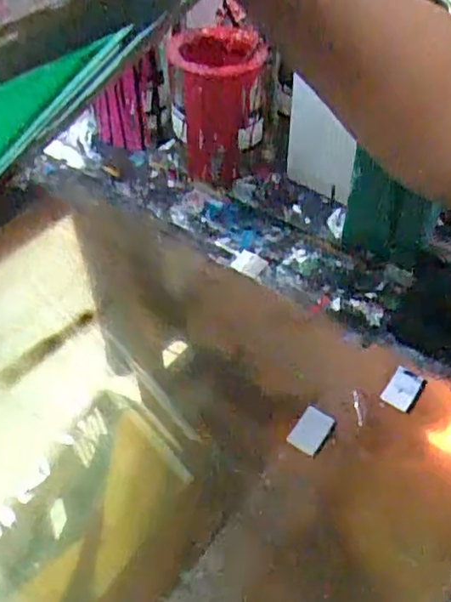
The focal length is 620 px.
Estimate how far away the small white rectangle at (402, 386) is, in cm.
59.1
